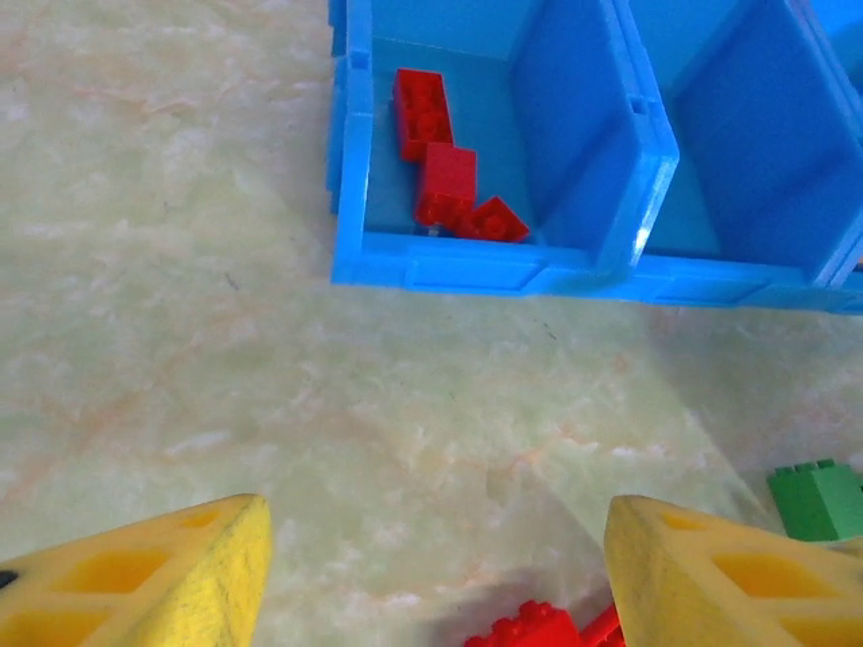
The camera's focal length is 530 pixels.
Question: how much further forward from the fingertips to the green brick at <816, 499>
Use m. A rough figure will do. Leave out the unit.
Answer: 0.15

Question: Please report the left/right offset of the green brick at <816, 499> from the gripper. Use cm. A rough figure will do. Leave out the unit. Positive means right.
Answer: +22

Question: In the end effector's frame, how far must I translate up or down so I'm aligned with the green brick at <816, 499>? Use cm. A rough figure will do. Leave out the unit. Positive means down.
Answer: +16

